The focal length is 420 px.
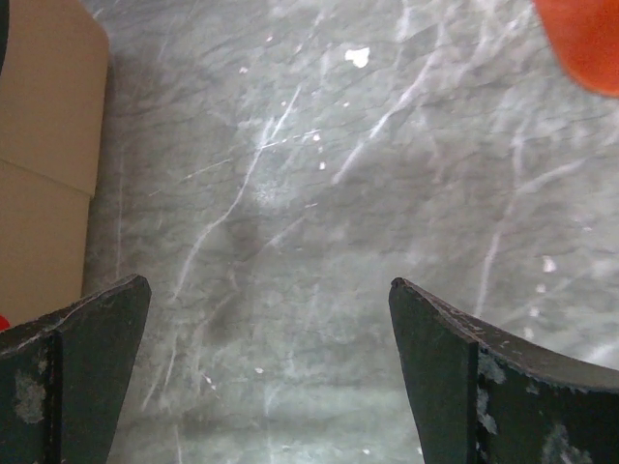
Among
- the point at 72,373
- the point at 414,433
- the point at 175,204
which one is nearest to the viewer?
the point at 72,373

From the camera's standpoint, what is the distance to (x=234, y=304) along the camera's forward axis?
206 mm

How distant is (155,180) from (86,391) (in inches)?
5.90

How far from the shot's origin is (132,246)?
8.83 inches

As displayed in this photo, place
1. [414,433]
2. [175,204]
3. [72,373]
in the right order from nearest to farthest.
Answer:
[72,373] → [414,433] → [175,204]

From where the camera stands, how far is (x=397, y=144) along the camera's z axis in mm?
206

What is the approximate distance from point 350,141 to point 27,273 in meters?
0.161

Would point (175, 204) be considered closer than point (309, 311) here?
No

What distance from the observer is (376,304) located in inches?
7.61

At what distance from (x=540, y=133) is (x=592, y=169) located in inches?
1.03

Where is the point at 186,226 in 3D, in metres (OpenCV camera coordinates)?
(-0.066, -0.003, 0.220)

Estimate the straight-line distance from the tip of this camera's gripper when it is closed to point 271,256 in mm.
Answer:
60

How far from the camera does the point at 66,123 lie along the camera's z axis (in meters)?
0.197

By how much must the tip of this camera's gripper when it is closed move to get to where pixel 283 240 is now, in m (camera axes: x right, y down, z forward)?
(0.002, -0.014, 0.059)

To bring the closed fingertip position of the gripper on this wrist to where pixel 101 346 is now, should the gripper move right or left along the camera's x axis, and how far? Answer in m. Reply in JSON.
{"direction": "left", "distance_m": 0.041}

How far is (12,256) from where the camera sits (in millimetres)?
165

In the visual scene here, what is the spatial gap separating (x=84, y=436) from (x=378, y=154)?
6.54 inches

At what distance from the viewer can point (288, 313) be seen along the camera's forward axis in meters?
0.200

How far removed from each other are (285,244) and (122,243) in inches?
3.70

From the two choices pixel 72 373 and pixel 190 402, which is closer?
pixel 72 373

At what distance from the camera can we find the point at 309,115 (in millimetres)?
219

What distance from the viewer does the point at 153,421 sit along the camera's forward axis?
202 mm

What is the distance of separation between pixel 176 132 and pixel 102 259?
0.271 feet

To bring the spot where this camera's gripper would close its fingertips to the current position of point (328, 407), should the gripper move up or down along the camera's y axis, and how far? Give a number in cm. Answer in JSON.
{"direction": "down", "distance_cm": 6.1}

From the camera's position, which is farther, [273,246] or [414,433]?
[273,246]

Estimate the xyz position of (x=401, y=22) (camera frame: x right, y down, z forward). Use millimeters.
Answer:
(48, -108, 219)

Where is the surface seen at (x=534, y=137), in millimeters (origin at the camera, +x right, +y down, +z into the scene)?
(102, -43, 194)
